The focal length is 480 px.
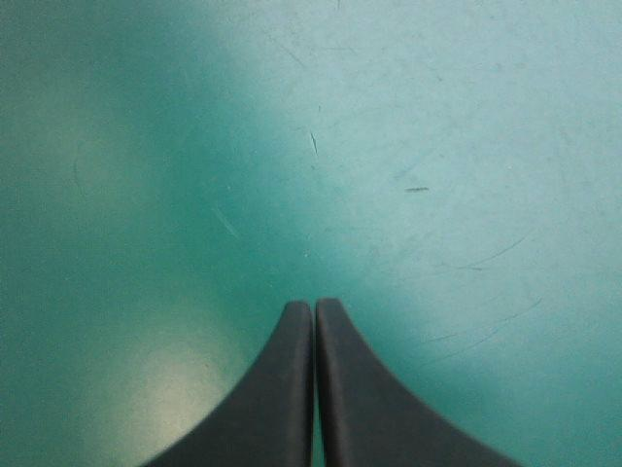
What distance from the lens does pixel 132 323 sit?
0.197m

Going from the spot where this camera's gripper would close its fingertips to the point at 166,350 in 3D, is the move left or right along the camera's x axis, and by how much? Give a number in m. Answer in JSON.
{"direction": "left", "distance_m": 0.058}

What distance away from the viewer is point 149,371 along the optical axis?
0.193 meters

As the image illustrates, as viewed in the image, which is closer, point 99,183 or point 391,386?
point 391,386

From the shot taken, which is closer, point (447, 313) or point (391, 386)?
point (391, 386)

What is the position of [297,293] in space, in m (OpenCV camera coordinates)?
(-0.004, 0.034, 0.192)

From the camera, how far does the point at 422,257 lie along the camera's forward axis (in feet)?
0.625

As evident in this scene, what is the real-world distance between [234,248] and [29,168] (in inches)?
3.91

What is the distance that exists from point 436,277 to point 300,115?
0.087 metres

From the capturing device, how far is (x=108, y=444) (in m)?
0.189

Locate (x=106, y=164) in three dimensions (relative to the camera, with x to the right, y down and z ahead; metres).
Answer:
(-0.087, -0.019, 0.210)

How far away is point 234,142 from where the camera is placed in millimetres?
206

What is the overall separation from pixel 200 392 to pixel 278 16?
0.533ft

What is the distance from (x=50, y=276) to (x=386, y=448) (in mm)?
186

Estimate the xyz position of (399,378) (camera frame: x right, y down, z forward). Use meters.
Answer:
(0.035, 0.064, 0.184)

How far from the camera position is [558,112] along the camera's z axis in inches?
7.70

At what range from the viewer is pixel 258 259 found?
0.196 m

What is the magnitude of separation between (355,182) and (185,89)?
8.6cm

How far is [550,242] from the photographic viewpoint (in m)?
0.187

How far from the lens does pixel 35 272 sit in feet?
0.673

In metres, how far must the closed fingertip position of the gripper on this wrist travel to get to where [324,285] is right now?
0.072

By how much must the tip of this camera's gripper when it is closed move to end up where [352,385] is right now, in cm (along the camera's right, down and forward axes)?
(0.6, -0.3, -4.2)

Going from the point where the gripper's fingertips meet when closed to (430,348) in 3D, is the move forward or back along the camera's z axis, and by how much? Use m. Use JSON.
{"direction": "forward", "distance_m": 0.064}

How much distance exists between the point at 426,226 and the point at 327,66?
0.080 meters

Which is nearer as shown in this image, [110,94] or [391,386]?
[391,386]
